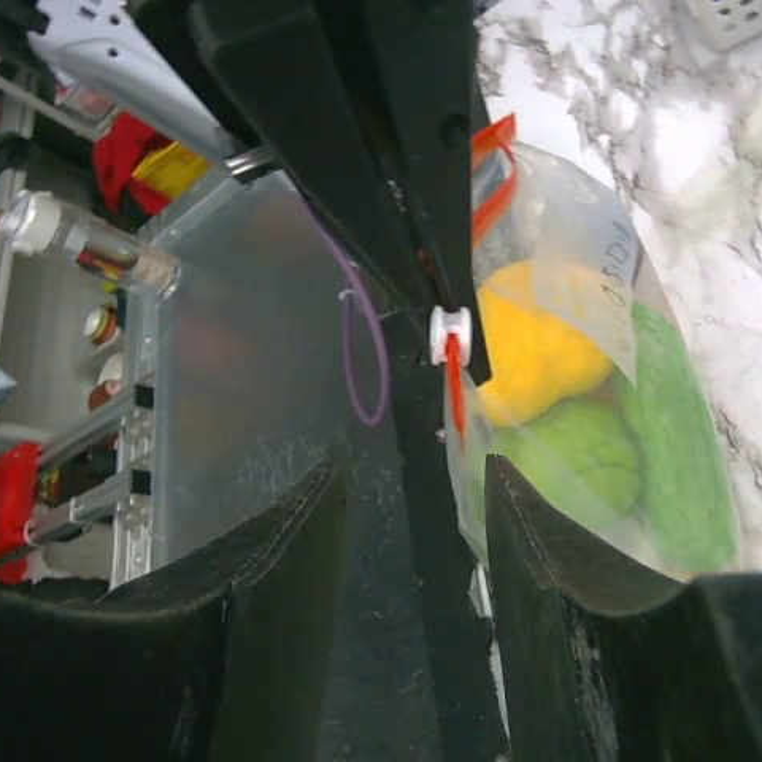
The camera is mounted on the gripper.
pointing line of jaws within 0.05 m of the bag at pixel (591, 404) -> No
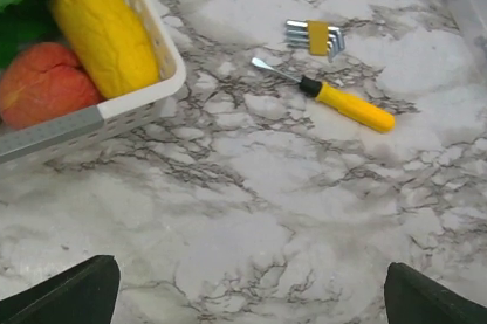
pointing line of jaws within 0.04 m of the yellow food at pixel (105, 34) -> No
